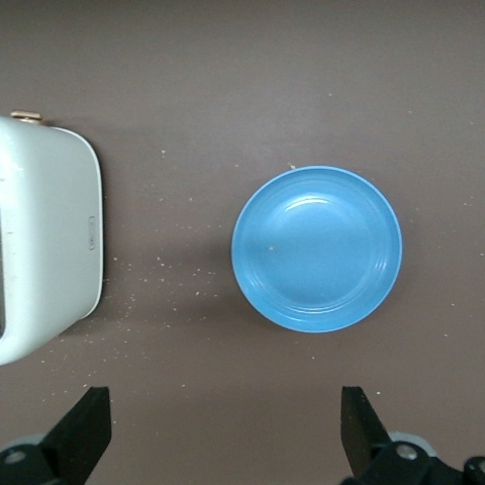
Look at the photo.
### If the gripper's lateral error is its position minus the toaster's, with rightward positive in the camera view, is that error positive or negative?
positive

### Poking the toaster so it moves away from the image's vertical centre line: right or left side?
right

